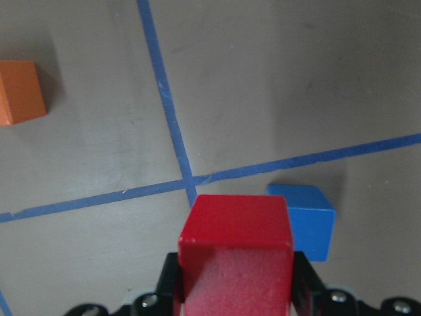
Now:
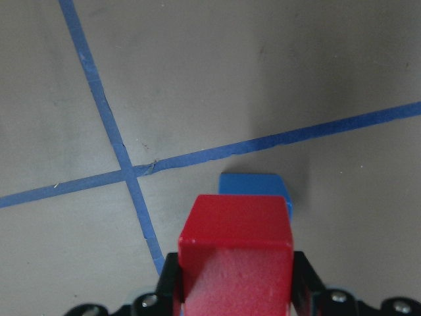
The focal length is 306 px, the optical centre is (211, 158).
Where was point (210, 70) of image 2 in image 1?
[265, 99]
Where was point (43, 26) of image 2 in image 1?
[129, 59]
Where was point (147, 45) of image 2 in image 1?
[215, 77]
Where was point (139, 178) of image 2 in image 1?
[197, 187]
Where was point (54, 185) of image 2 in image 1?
[122, 191]
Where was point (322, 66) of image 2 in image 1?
[358, 99]
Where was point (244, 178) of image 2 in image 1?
[289, 189]
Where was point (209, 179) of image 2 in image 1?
[258, 189]
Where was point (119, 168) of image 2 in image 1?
[181, 177]
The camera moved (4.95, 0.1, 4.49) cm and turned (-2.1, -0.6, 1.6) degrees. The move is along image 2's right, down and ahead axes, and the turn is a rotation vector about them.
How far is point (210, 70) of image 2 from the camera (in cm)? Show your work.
Match in image 1: (265, 99)
Lens distortion: small
With the camera's turn undone = (265, 99) rotated by (2.1, 0.6, -1.6) degrees = (267, 86)
Parallax in x = 267 − 210 = 57 px
Pixels from centre = 267 − 211 = 56 px
Depth = (focal length × move right − pixels from centre × move ahead) / parallax = (306 × 4.95 − 56 × 4.49) / 57 = (1514.7 − 251.44) / 57 = 1263.26 / 57 = 22.2 cm
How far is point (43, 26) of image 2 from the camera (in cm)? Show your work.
Match in image 1: (129, 59)
Lens distortion: small
With the camera's turn undone = (129, 59) rotated by (2.1, 0.6, -1.6) degrees = (129, 49)
Parallax in x = 129 − 43 = 86 px
Pixels from centre = 129 − 211 = -82 px
Depth = (focal length × move right − pixels from centre × move ahead) / parallax = (306 × 4.95 − (-82) × 4.49) / 86 = (1514.7 − (-368.18)) / 86 = 1882.88 / 86 = 21.9 cm
